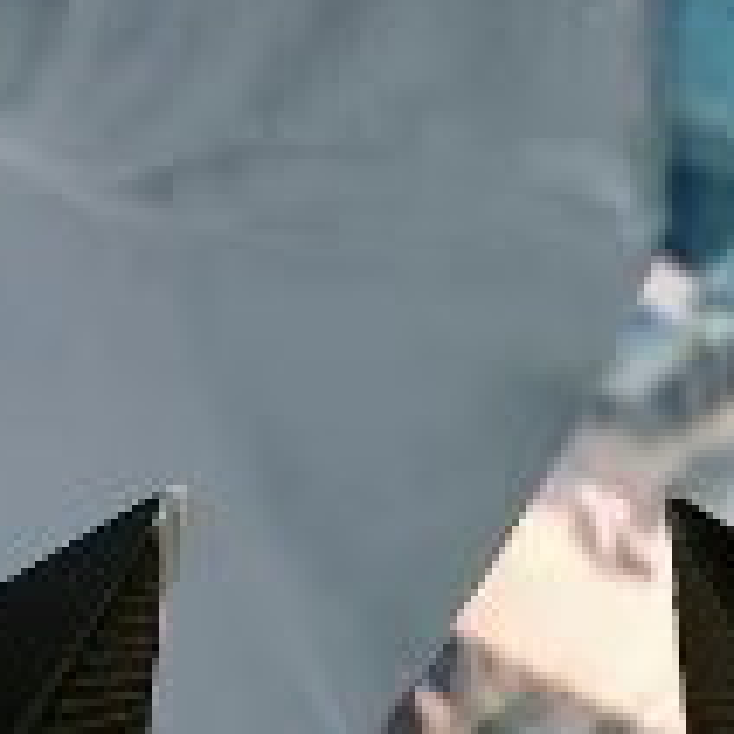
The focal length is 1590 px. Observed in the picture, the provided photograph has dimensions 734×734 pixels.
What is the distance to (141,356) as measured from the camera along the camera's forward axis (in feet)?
1.032

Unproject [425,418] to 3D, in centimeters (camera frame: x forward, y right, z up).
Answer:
(26.0, 1.0, -0.9)

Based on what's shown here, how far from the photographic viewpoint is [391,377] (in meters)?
0.263

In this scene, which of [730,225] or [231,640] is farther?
[231,640]

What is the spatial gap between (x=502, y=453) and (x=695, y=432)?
4.0cm

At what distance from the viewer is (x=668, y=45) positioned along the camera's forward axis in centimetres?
20.2

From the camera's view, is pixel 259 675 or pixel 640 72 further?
pixel 259 675

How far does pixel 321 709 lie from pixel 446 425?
80mm

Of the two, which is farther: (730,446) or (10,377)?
(10,377)

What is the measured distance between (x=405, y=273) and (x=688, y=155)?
0.201ft

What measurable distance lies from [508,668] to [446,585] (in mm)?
17

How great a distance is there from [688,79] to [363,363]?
0.281 feet

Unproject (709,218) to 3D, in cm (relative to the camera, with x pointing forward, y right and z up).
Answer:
(20.6, 4.5, 1.9)

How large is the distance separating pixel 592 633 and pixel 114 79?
127 mm

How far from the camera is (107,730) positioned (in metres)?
0.170

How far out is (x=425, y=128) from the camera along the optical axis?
23.8 cm

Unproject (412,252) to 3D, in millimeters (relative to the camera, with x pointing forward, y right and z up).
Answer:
(251, 7, 18)

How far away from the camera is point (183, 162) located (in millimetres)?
281

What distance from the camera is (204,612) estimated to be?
330 millimetres

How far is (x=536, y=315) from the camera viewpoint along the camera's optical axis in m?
0.235

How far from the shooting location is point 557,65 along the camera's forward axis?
217 mm
